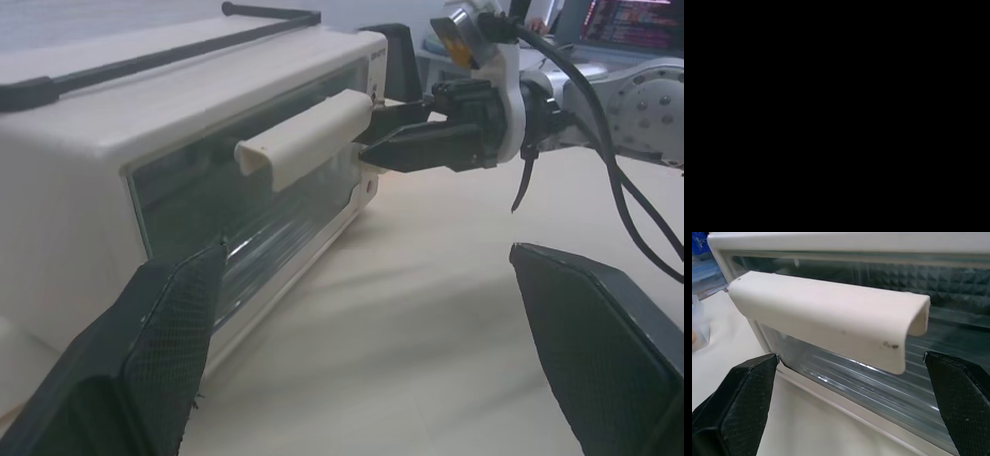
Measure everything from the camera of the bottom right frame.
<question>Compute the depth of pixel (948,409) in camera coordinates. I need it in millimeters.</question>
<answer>81 millimeters</answer>
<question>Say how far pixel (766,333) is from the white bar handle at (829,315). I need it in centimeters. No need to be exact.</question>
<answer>16 centimeters</answer>
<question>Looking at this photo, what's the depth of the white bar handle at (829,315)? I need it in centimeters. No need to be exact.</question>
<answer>9 centimeters</answer>
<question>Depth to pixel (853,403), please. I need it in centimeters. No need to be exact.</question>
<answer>21 centimeters</answer>
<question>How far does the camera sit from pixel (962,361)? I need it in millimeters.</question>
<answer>78 millimeters</answer>
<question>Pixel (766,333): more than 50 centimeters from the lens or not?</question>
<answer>no</answer>
